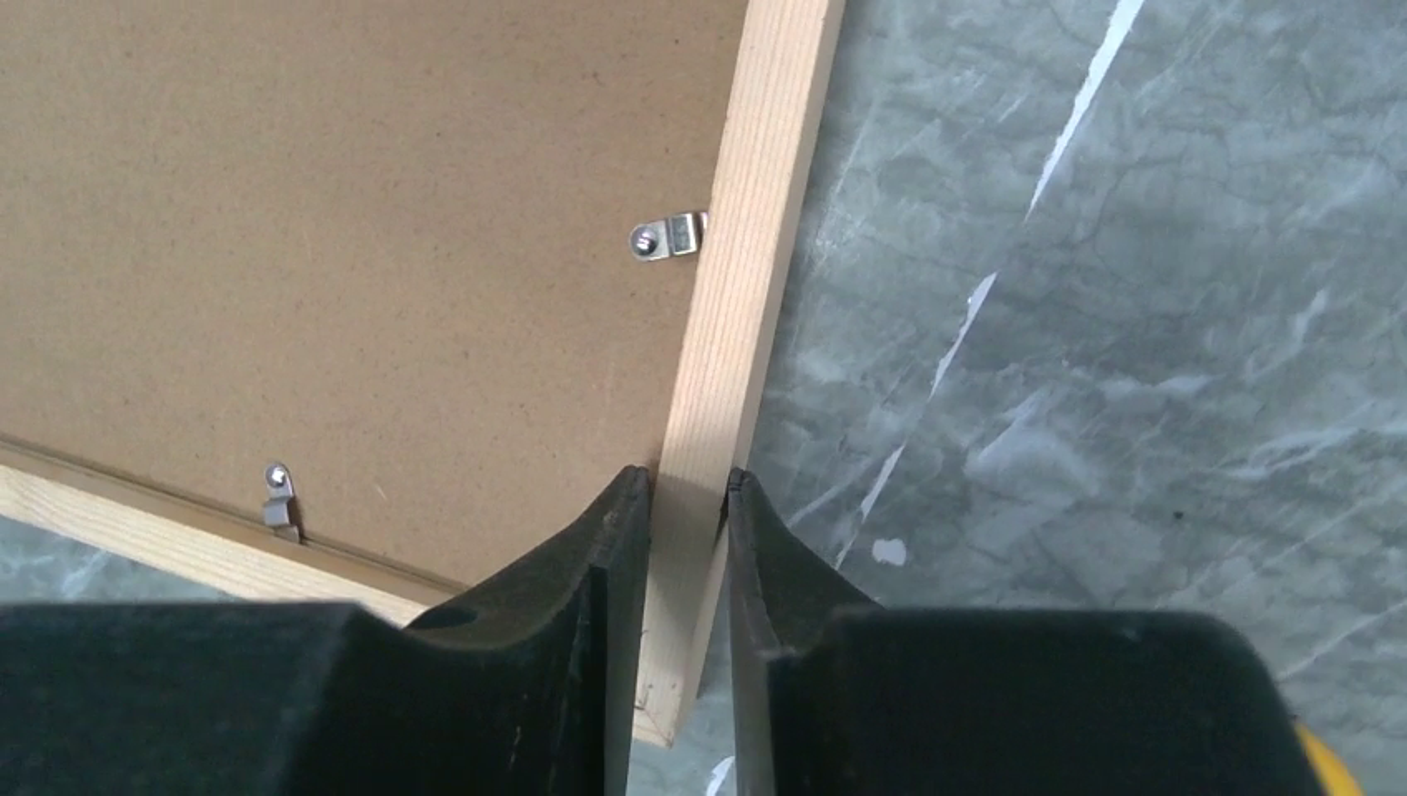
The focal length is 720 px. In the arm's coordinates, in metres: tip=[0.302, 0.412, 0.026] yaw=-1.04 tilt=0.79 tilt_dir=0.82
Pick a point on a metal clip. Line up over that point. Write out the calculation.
Metal clip: at (671, 236)
Where the gripper would land: (691, 483)
Gap right in the picture ≈ -0.006 m
Gap up in the picture ≈ 0.051 m
Picture right, in the arm's axes = (cos(yaw), sin(yaw)) = (cos(-1.04), sin(-1.04)) = (0.506, -0.862)
Picture up, in the arm's axes = (-sin(yaw), cos(yaw)) = (0.862, 0.506)
Move = gap right × picture right + gap up × picture up = -0.006 × (0.506, -0.862) + 0.051 × (0.862, 0.506) = (0.041, 0.031) m
New position = tip + move = (0.302, 0.412) + (0.041, 0.031) = (0.343, 0.443) m
Length of the move = √(0.041² + 0.031²) = 0.051 m
Lined up before the move (within 0.02 m)? 0.051 ≥ 0.02, so no
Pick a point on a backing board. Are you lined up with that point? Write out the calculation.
Backing board: at (329, 191)
Where the gripper would land: (691, 483)
Gap right in the picture ≈ -0.088 m
Gap up in the picture ≈ 0.063 m
Picture right, in the arm's axes = (cos(yaw), sin(yaw)) = (cos(-1.04), sin(-1.04)) = (0.506, -0.862)
Picture up, in the arm's axes = (-sin(yaw), cos(yaw)) = (0.862, 0.506)
Move = gap right × picture right + gap up × picture up = -0.088 × (0.506, -0.862) + 0.063 × (0.862, 0.506) = (0.010, 0.108) m
New position = tip + move = (0.302, 0.412) + (0.010, 0.108) = (0.312, 0.520) m
Length of the move = √(0.010² + 0.108²) = 0.108 m
Lined up (within 0.02 m)? 0.108 ≥ 0.02, so no
